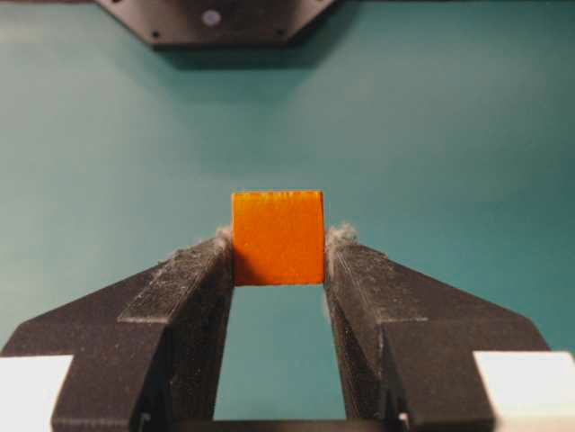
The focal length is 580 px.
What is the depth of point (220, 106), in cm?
36.4
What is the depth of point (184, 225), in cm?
33.2
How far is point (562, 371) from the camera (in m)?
0.080
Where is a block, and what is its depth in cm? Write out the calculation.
Position in the image: (278, 237)
Edges: (232, 239), (325, 237)
Apparent size = √((325 − 232)² + (239 − 237)²) = 93 px
True size ≈ 2.5 cm
Distance from the camera = focal length × true size ÷ apparent size = 580 × 2.5 ÷ 93 = 15.6 cm
